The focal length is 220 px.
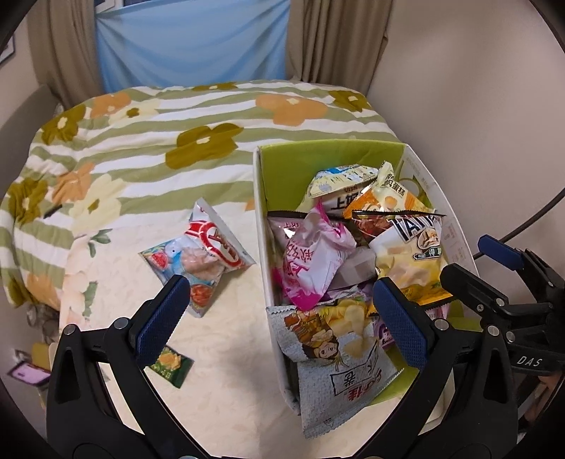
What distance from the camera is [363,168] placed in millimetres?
287

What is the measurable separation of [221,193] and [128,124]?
0.620 m

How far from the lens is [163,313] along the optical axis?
0.247 ft

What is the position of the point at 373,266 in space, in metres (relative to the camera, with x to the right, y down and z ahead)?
(0.091, 0.050, 0.198)

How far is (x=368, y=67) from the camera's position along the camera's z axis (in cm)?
104.9

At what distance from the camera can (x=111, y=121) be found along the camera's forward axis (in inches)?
28.62

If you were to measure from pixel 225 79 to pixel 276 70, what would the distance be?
345 mm

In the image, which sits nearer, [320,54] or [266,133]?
[266,133]

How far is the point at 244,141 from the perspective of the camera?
0.732 m

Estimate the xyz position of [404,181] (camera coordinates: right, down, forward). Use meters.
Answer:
(0.209, -0.060, 0.329)

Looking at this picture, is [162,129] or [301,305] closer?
[301,305]

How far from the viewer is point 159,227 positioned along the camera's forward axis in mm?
348

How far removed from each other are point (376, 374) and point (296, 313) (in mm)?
88

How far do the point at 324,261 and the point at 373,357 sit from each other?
97mm

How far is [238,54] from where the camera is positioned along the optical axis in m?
1.071

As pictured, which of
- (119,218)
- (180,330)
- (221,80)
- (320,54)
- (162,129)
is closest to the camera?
(180,330)

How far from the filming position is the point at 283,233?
26.7 cm
